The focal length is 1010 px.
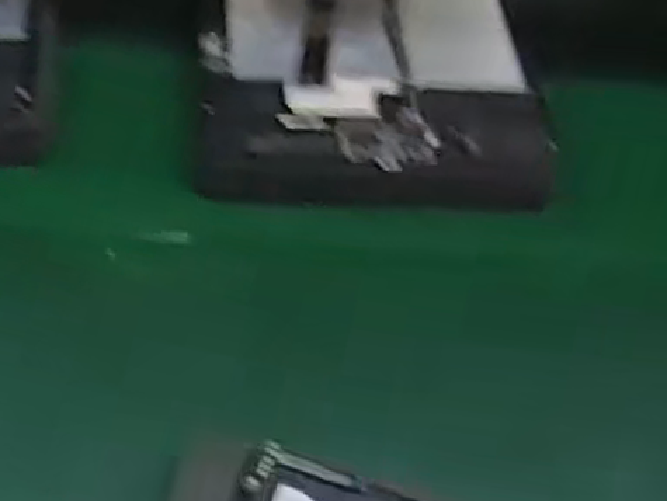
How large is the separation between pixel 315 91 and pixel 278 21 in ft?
0.14

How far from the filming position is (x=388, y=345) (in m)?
0.47

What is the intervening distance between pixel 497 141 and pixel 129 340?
19.4 cm

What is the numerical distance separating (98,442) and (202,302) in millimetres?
86

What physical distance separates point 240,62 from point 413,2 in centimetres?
9.3

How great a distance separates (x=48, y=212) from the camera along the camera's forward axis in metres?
0.46

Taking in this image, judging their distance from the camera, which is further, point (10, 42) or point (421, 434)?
point (421, 434)

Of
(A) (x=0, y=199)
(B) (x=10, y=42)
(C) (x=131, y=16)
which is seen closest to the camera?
(B) (x=10, y=42)

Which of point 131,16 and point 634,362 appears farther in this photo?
point 131,16

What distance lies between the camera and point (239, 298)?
0.47 m

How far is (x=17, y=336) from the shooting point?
476 mm

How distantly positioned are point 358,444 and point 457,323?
0.07m

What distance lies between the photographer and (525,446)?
0.45 m

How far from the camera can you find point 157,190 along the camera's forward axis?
46.6 cm

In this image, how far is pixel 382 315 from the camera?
469mm

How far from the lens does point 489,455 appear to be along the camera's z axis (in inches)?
17.96

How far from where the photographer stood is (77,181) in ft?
1.51

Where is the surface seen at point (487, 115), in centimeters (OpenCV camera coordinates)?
(6.5, -5.7, 43.5)

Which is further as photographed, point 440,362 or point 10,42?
point 440,362

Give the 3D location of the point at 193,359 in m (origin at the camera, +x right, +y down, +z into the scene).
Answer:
(-0.066, 0.052, 0.474)

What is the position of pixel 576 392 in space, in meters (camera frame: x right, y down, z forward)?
(0.102, 0.060, 0.447)

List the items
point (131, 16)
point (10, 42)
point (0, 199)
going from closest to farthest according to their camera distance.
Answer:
point (10, 42) → point (0, 199) → point (131, 16)

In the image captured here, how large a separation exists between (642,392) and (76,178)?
263 mm
